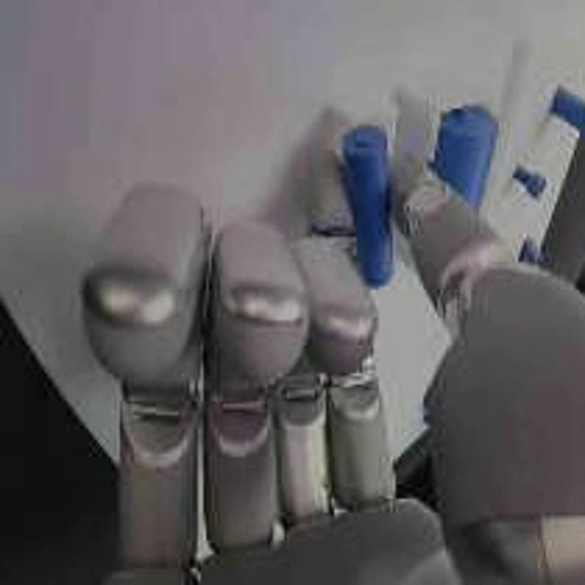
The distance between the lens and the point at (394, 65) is 12.9 cm.
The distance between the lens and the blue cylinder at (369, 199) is 13.0 cm.
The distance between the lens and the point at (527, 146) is 20.9 cm.
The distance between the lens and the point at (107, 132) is 9.4 cm.
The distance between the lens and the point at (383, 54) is 12.4 cm.
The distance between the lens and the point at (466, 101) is 15.8 cm.
